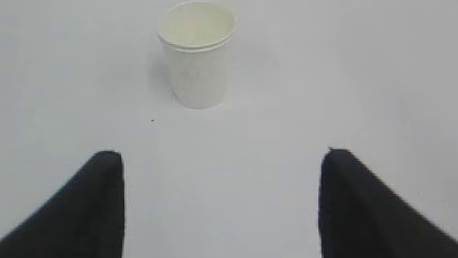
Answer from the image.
From the fingertips, the distance to the paper cup at pixel x=197, y=53 comes to 14.3 inches.
